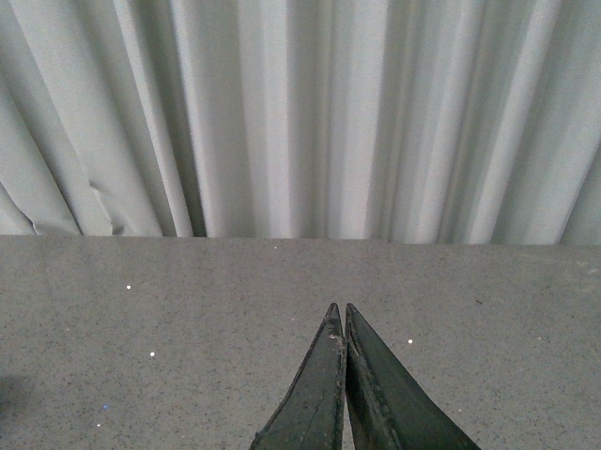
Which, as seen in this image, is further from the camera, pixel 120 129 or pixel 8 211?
pixel 8 211

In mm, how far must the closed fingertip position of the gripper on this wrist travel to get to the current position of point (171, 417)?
354

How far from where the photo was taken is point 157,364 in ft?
1.43

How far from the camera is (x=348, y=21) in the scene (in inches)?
20.67

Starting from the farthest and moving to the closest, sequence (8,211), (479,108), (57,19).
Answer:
(8,211) → (479,108) → (57,19)

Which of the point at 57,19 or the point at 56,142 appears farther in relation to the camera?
the point at 56,142

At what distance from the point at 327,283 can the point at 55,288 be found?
410 millimetres

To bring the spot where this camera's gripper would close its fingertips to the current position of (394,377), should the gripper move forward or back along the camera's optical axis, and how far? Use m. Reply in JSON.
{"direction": "back", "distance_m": 0.029}

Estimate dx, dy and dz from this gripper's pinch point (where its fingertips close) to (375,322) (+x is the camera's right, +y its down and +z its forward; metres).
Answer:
(0.090, 0.100, 0.393)

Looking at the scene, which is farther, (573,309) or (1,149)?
(1,149)

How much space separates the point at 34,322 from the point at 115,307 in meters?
0.10

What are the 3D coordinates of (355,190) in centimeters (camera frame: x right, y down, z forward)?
(9.3, -6.7, 64.2)

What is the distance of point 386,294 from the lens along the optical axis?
54.1 centimetres

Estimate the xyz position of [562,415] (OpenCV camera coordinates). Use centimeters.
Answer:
(26.6, 19.1, 37.8)

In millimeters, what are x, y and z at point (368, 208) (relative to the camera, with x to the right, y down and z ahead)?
(117, -36, 650)

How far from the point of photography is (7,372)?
0.43m

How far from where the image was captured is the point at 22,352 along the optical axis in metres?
0.45

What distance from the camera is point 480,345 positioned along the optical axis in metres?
0.46

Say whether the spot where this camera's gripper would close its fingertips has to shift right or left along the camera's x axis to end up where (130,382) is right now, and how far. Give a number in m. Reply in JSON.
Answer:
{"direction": "left", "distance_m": 0.198}

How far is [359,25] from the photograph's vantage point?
51.9 cm

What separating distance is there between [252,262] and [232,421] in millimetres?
279

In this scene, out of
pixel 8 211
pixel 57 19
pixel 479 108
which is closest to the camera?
pixel 57 19

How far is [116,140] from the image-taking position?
0.59 metres

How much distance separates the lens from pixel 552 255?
2.054 ft

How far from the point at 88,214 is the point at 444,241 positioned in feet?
2.18

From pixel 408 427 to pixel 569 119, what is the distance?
680 millimetres
